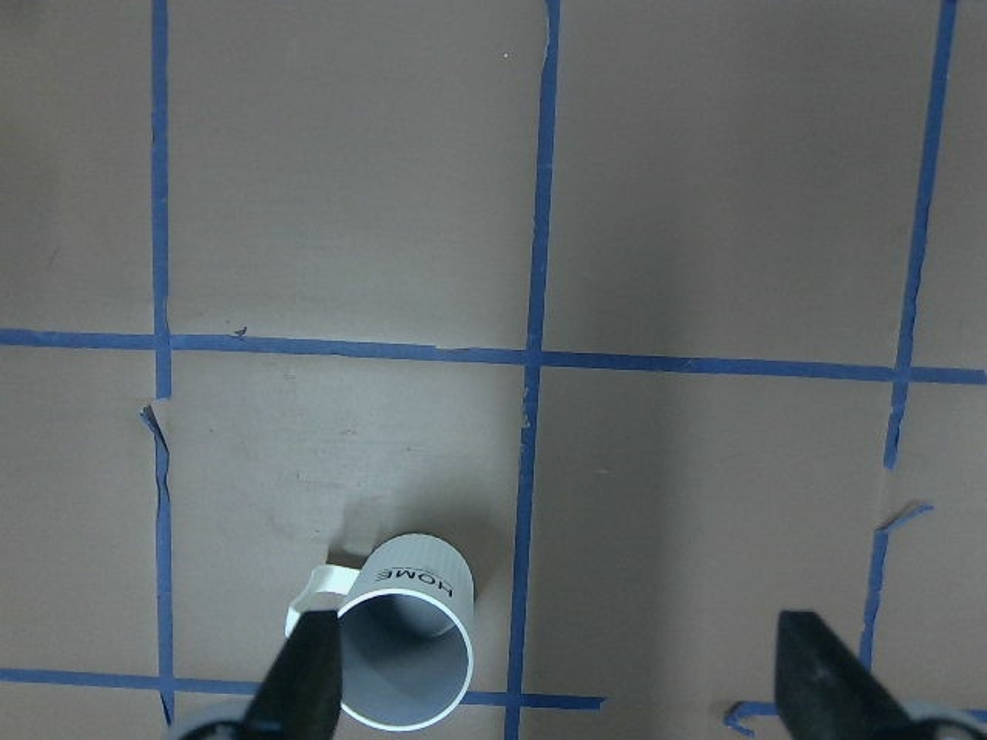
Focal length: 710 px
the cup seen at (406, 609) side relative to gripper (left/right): left
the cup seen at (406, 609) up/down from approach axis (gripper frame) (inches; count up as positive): -5
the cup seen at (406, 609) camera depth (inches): 19
